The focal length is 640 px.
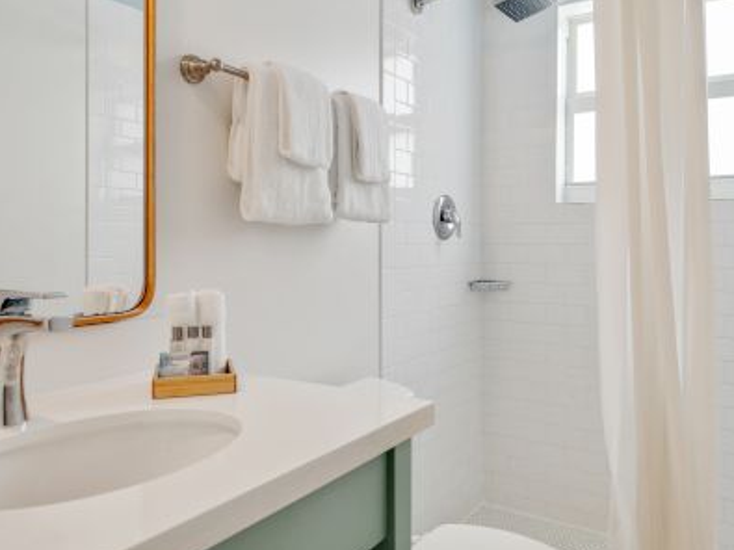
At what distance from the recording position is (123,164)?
123cm

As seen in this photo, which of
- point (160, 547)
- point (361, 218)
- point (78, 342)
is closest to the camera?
point (160, 547)

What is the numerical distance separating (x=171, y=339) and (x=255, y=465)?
453mm

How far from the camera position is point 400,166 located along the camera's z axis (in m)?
2.17

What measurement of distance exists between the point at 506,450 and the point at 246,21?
2.01m

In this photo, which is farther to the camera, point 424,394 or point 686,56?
point 424,394

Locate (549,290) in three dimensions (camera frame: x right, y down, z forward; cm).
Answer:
(74, 6, 256)

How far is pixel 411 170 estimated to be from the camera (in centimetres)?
223

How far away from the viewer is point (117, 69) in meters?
1.21

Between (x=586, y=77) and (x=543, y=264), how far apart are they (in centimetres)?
81

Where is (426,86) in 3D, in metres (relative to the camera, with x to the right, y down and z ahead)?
(0.22, -0.70, 2.31)

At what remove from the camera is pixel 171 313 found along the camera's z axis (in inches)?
45.1

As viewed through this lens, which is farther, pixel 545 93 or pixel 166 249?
pixel 545 93

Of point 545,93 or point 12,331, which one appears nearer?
point 12,331

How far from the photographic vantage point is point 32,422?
0.93 m

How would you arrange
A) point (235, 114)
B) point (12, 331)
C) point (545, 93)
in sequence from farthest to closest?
point (545, 93) > point (235, 114) > point (12, 331)

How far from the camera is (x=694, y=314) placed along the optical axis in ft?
5.13

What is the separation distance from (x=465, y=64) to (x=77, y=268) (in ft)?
6.16

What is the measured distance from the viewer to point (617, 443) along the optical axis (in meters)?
1.72

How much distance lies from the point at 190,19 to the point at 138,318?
0.64 meters

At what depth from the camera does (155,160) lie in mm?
1294

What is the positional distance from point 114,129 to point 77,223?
193 mm

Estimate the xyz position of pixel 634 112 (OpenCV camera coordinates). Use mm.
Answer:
(713, -433, 1639)
